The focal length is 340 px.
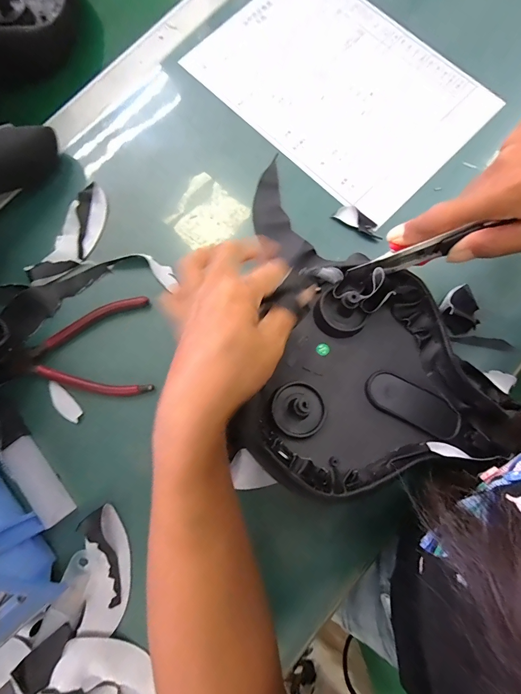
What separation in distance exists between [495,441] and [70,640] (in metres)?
0.373

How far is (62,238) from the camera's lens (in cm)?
34.2

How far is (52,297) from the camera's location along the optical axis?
33.4 cm

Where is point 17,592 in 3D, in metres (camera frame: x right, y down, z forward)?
(-0.173, 0.174, 0.240)

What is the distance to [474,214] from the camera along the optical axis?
0.673 ft

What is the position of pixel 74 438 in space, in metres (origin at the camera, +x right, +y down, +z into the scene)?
(-0.171, 0.084, 0.310)

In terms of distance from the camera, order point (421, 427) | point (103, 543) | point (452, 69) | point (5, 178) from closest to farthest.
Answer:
point (421, 427)
point (103, 543)
point (5, 178)
point (452, 69)

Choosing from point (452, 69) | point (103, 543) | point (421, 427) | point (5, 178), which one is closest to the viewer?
point (421, 427)

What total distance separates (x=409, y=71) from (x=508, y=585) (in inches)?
18.71

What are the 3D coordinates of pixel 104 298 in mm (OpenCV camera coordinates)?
(-154, -48, 334)

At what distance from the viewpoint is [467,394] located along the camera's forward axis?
25.8cm

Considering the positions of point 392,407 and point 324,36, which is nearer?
point 392,407

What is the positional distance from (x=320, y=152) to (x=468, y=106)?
0.174 meters

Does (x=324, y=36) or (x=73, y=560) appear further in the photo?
(x=324, y=36)

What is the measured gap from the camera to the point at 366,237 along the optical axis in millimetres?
340

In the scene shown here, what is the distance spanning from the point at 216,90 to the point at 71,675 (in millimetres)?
562

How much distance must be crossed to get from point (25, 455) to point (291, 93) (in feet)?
1.487

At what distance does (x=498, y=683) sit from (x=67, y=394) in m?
0.339

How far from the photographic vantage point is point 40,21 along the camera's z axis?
370 millimetres

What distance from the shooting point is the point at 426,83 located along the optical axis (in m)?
0.375

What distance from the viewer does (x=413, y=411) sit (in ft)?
0.838

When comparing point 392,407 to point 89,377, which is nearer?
point 392,407

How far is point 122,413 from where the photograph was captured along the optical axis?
12.25 inches
